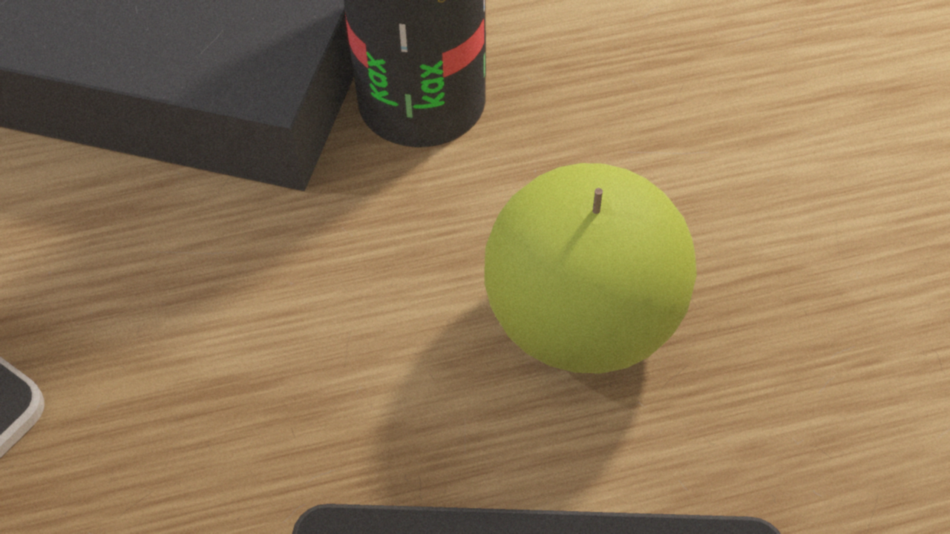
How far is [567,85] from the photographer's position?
497 millimetres

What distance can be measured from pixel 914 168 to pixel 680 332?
12.1cm

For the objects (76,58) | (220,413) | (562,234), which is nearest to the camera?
(562,234)

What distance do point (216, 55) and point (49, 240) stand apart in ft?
0.305

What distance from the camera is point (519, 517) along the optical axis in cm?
38.6

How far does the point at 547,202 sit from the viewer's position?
0.387 meters

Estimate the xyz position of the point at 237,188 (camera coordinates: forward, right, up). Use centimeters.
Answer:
(47.0, -9.1, 3.0)

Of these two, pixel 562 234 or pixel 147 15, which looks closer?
pixel 562 234

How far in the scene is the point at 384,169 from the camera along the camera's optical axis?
1.556 feet

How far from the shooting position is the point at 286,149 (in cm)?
44.8

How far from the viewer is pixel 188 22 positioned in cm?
46.6

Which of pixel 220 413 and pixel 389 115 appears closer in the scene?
pixel 220 413

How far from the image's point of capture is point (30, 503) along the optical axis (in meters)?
0.399

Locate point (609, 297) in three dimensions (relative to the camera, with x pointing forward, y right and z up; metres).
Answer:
(0.376, 0.041, -0.009)

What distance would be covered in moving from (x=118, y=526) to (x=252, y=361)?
0.071 meters

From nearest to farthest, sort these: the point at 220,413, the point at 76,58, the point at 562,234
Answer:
the point at 562,234
the point at 220,413
the point at 76,58

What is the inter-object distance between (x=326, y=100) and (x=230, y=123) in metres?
0.043

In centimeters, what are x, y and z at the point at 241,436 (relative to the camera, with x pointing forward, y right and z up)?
(41.2, -7.8, -5.7)

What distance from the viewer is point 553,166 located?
0.474 meters

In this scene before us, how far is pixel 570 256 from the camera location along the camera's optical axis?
0.376 metres

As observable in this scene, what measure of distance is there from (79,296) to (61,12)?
0.112m

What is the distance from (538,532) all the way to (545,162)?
15.4cm
